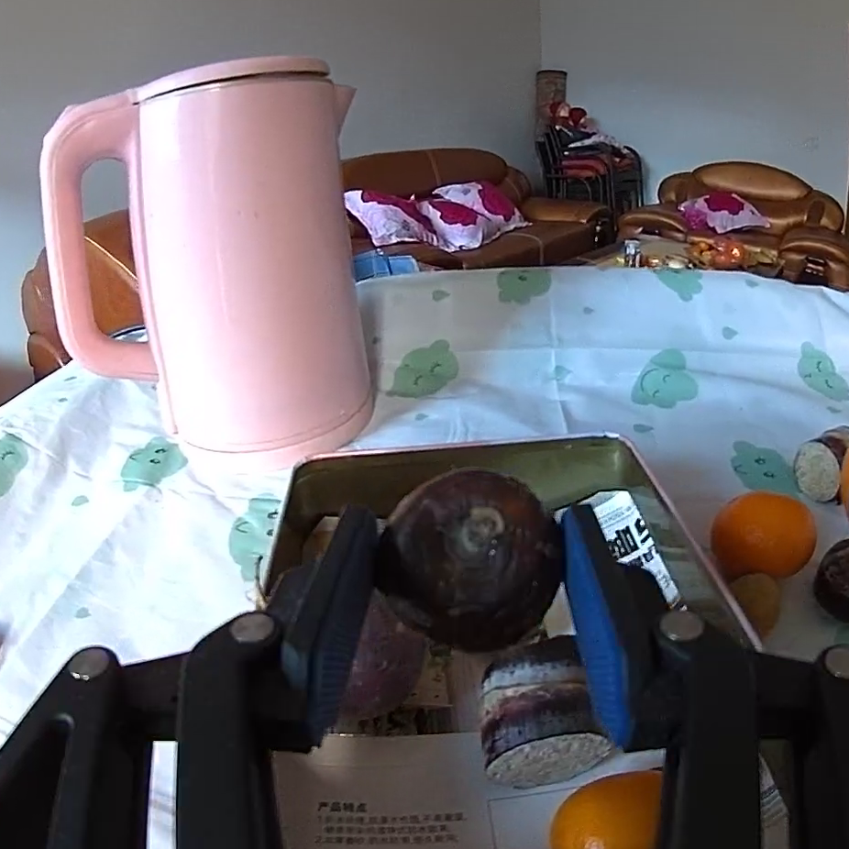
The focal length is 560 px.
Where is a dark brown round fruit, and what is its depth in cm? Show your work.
Location: (470, 556)
Endpoints: (388, 526), (555, 591)
Size in the image = sqrt((555 - 388)**2 + (591 - 526)**2) = 179 px
True size ~ 3.7 cm
Distance = focal length * true size / size in the image = 560 * 3.7 / 179 = 11.6 cm
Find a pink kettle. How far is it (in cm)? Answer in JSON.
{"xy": [251, 353], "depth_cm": 29.0}
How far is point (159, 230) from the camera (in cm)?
25.9
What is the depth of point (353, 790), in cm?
13.7
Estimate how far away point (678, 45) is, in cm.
358.8
